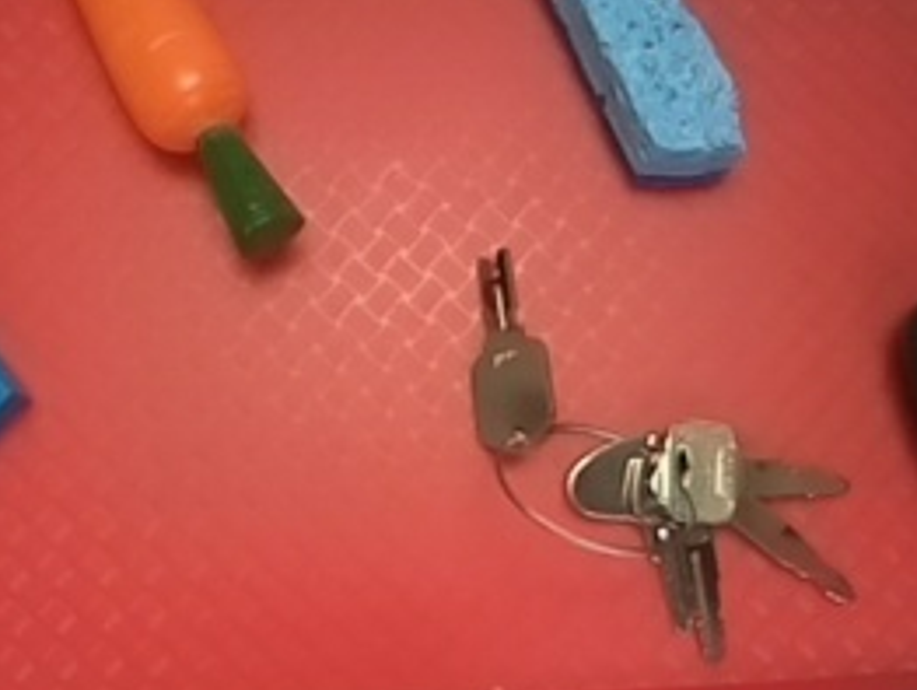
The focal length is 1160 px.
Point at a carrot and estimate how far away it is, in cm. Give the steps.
Location: (176, 78)
Opposite edges: (112, 76), (203, 18)
Apparent size = sqrt((203 - 112)**2 + (76 - 18)**2) = 108 px
Real size ~ 2.8 cm
Distance = focal length * real size / apparent size = 1160 * 2.8 / 108 = 30.1 cm
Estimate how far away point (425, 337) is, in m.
0.298
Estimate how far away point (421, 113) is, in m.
0.302
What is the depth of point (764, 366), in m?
0.299
